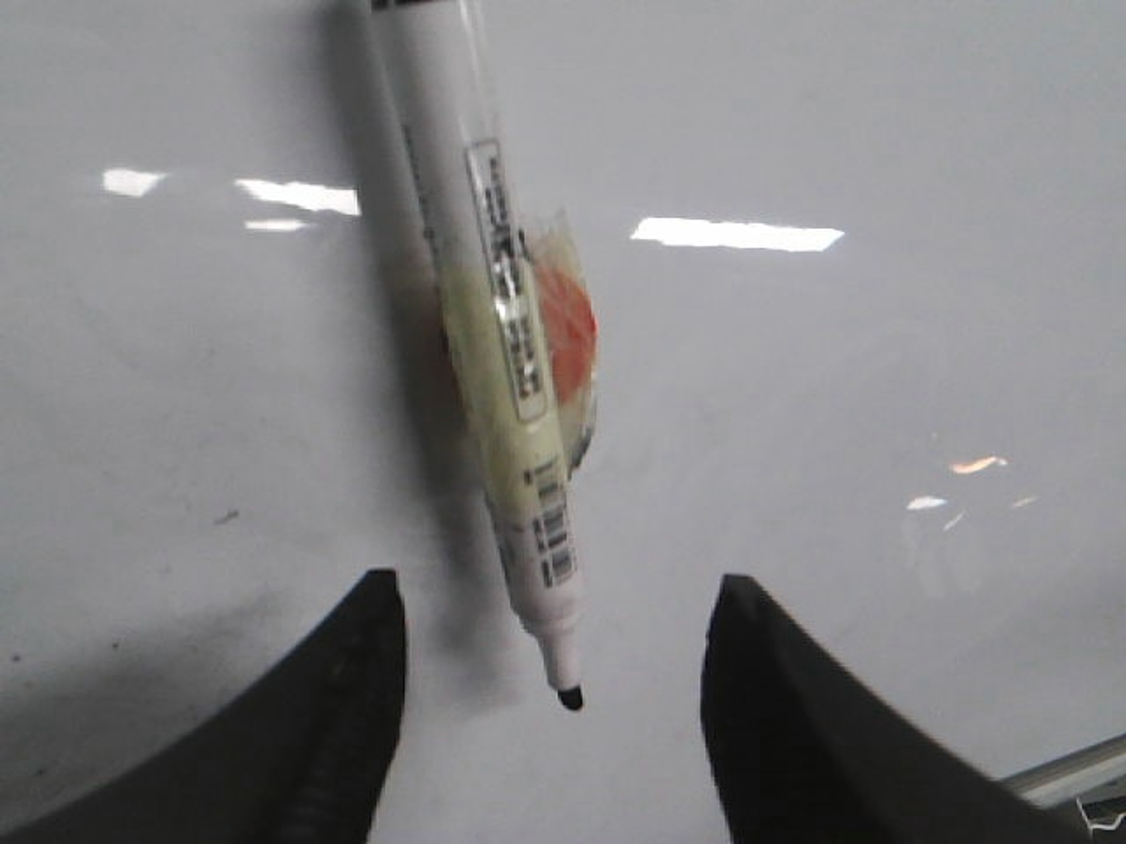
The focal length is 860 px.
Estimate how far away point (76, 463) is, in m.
0.133
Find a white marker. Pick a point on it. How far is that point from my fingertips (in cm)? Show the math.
Where the fingertips would meet: pixel (560, 633), depth ~ 11.6 cm
White marker: pixel (431, 51), depth ~ 12.2 cm
Forward = object depth - fingertip depth = 12.2 - 11.6 = 0.6 cm
Right of the fingertips ~ -1.8 cm
Down from the fingertips ~ -8.0 cm
Straight-line distance = sqrt(forward**2 + right**2 + down**2) = sqrt(0.6**2 + (-1.8)**2 + (-8.0)**2) = 8.2 cm
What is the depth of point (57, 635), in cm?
13.9
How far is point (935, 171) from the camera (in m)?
0.208
